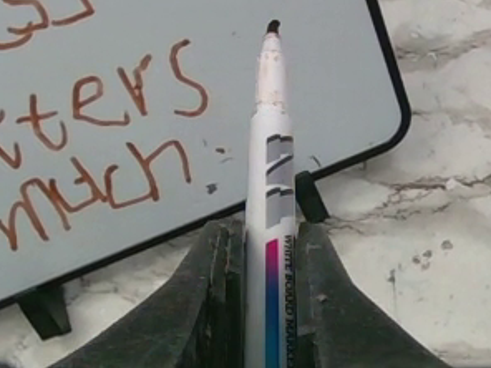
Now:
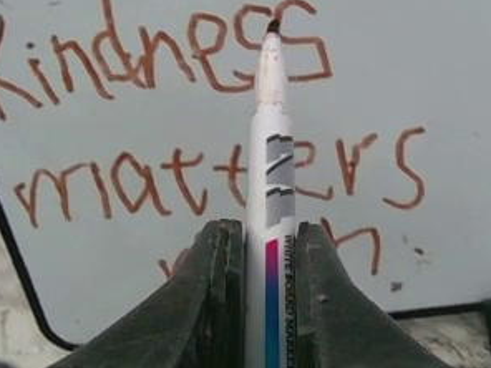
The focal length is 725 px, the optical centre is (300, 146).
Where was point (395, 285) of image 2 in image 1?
[211, 187]
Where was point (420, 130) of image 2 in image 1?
[186, 42]
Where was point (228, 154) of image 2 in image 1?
[26, 105]
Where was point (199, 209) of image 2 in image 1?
[16, 163]
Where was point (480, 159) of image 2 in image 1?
[245, 55]
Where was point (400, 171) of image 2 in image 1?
[181, 83]
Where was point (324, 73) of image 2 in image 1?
[87, 11]
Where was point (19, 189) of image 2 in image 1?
out of view
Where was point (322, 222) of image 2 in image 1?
[128, 146]
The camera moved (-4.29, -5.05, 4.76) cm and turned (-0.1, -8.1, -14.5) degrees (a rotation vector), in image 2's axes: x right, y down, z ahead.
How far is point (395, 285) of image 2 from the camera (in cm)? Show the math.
Match in image 1: (211, 187)
Lens distortion: small
With the camera's turn undone = (211, 187) rotated by (0.1, 8.1, 14.5) degrees = (306, 175)
Shift in y = 175 - 285 = -110 px
Pixels from centre = 175 - 146 = 29 px
Depth = (focal length × move down - pixels from centre × move ahead) / shift = (725 × (-5.05) - 29 × 4.76) / (-110) = (-3661.25 - 138.04) / (-110) = -3799.29 / (-110) = 34.5 cm
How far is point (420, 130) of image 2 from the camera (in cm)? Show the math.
Match in image 1: (186, 42)
Lens distortion: small
With the camera's turn undone = (186, 42) rotated by (0.1, 8.1, 14.5) degrees = (318, 30)
Shift in x = 318 - 420 = -102 px
Pixels from centre = 318 - 300 = 18 px
Depth = (focal length × move right - pixels from centre × move ahead) / shift = (725 × (-4.29) - 18 × 4.76) / (-102) = (-3110.25 - 85.68) / (-102) = -3195.93 / (-102) = 31.3 cm
